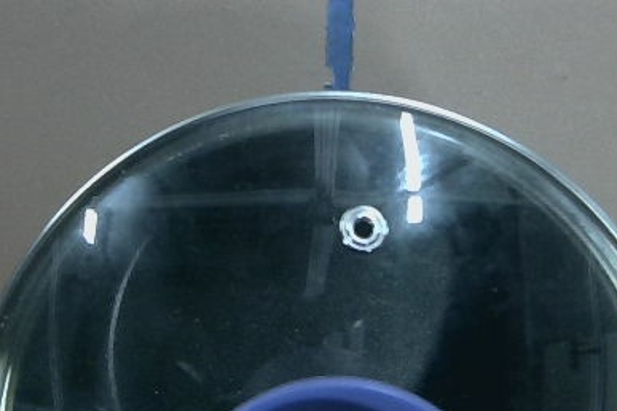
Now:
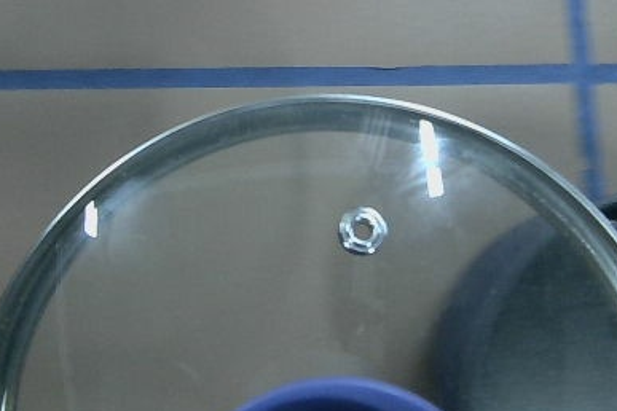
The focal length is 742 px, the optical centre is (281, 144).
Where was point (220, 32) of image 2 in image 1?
out of view
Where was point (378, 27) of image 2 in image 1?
out of view
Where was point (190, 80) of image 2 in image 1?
out of view
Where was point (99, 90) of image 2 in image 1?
out of view
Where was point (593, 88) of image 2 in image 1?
out of view
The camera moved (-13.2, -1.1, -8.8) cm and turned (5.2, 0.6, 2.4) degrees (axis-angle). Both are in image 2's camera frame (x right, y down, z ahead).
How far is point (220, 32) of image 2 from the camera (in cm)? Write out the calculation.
Same point in image 1: out of view, so can't triangulate
Estimated depth ≈ 37.0 cm
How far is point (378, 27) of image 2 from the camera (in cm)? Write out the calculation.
Same point in image 1: out of view, so can't triangulate
Estimated depth ≈ 37.1 cm
